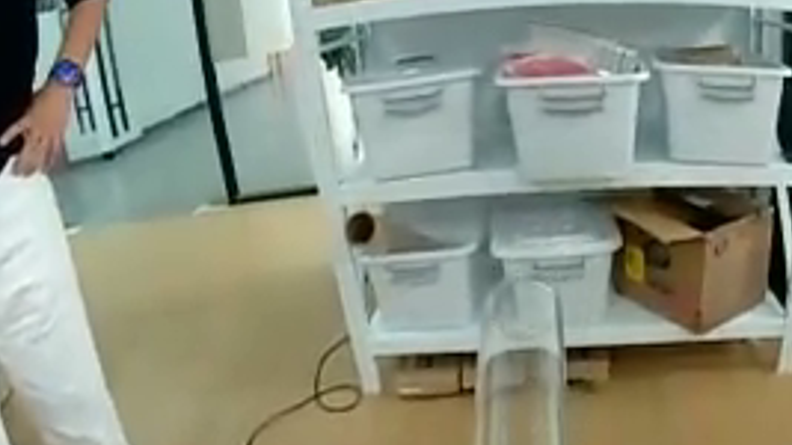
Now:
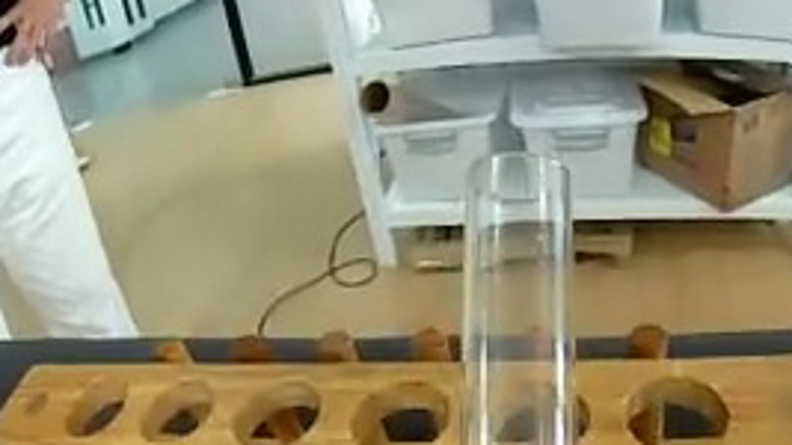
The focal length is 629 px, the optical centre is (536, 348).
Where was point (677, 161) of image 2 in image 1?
[652, 287]
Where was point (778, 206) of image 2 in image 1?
[750, 325]
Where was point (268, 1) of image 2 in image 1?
[253, 117]
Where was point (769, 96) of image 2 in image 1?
[738, 219]
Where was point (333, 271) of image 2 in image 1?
[318, 395]
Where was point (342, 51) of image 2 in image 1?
[328, 179]
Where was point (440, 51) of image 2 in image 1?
[423, 184]
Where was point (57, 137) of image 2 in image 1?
[60, 249]
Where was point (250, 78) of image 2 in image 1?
[236, 196]
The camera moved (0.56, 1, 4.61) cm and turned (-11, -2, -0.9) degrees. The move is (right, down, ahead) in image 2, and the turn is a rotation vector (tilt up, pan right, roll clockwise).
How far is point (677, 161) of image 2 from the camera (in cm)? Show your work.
In image 1: (652, 287)
Lens distortion: too large to triangulate
Estimated depth ≈ 143.8 cm
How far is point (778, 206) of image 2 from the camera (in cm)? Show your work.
In image 1: (750, 325)
Lens distortion: too large to triangulate
Estimated depth ≈ 145.9 cm
